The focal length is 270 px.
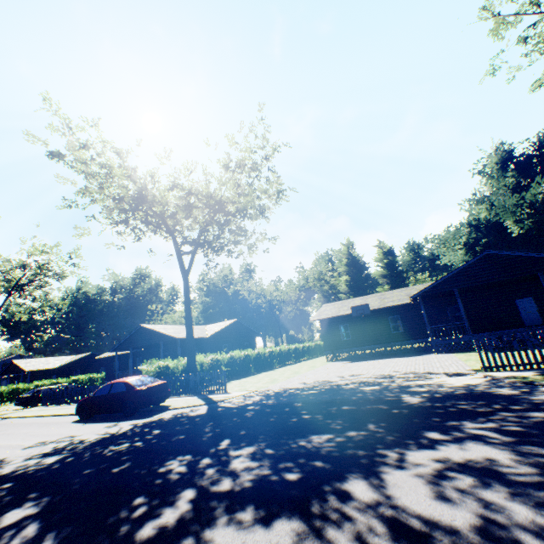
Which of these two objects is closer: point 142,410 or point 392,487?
point 392,487

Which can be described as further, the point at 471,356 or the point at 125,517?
the point at 471,356

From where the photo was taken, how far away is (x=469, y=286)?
20.2 meters

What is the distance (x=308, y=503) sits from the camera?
353 cm

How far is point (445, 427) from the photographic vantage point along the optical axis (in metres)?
5.40

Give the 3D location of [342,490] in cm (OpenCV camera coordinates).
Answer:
(96, 298, 371)

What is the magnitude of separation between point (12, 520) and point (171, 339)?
25210mm

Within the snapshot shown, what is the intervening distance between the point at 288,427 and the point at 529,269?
21337 millimetres

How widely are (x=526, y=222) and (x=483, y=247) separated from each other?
19.9ft

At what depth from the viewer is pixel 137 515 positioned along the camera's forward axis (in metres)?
3.85

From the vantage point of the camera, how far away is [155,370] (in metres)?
18.8

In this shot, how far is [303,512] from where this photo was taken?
132 inches

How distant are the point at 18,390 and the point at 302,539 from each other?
5335 cm

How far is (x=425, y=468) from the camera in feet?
13.0

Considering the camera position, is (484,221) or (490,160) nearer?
(490,160)

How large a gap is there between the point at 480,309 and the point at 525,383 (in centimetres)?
1922

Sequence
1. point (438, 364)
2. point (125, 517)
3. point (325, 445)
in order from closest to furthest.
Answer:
point (125, 517) < point (325, 445) < point (438, 364)

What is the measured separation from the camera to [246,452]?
5676mm

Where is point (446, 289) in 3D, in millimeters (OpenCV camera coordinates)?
(13355, 1332, 20797)

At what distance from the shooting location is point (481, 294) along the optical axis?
78.0ft

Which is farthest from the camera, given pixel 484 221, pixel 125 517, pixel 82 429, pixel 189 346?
pixel 484 221

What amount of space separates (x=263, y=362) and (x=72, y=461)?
82.3ft

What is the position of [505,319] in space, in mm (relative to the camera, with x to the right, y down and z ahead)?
(19488, 3940, 22719)
